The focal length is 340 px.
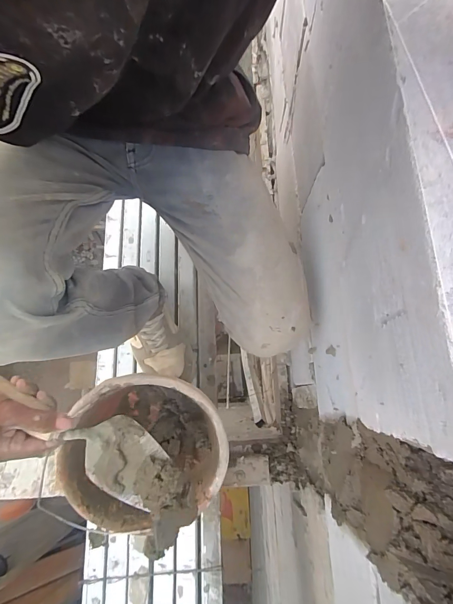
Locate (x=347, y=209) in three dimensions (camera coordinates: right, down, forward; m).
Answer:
(0.134, -0.102, 0.374)

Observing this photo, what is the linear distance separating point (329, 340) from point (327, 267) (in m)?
0.102

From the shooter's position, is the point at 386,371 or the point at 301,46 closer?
the point at 386,371

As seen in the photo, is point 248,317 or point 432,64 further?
point 248,317

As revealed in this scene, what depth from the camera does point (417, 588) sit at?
26.1 centimetres

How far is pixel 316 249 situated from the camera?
525 mm

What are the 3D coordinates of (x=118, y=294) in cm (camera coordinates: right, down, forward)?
(-17.1, -1.1, 53.7)

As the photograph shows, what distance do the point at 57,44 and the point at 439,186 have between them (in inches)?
10.66

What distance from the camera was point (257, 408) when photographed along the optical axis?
3.973 feet

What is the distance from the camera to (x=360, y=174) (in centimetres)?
32.7

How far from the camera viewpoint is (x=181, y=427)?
2.058 feet

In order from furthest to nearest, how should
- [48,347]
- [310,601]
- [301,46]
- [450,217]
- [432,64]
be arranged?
1. [310,601]
2. [301,46]
3. [48,347]
4. [432,64]
5. [450,217]

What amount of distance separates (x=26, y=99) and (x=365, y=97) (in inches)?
11.36

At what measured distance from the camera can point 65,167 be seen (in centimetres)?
37.7

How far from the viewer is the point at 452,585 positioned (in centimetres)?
26.1

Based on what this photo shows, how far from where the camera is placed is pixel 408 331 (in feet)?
0.829

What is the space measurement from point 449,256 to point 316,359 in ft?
1.206

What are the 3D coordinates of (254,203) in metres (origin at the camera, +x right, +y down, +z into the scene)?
(0.038, -0.135, 0.467)

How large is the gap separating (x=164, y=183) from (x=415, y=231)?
0.321 meters

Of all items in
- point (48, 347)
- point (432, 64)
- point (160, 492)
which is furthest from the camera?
point (160, 492)

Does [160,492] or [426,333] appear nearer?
[426,333]

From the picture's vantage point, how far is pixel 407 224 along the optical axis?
24.5 centimetres

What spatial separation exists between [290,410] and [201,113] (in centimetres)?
61.1
